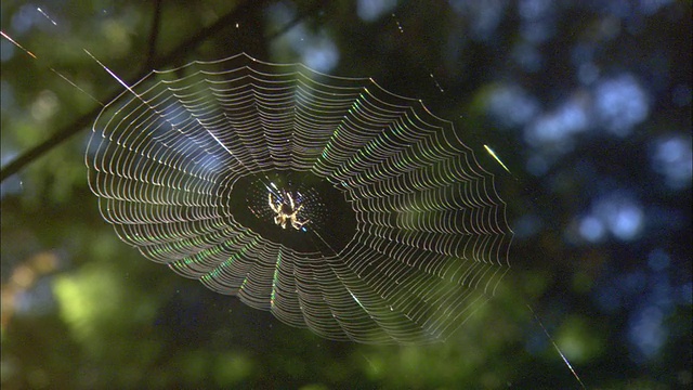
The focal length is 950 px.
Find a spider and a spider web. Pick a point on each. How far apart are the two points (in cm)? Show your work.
Spider: at (286, 211), depth ≈ 48.0 cm
Spider web: at (342, 178), depth ≈ 46.1 cm
Difference across the image ≈ 3.3 cm
Depth difference = 48.0 - 46.1 = 1.9 cm
Distance = sqrt(difference across the image^2 + depth difference^2) = sqrt(3.3^2 + 1.9^2) = 3.8 cm
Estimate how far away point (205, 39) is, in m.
0.428
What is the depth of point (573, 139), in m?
0.493
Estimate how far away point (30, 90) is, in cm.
42.2
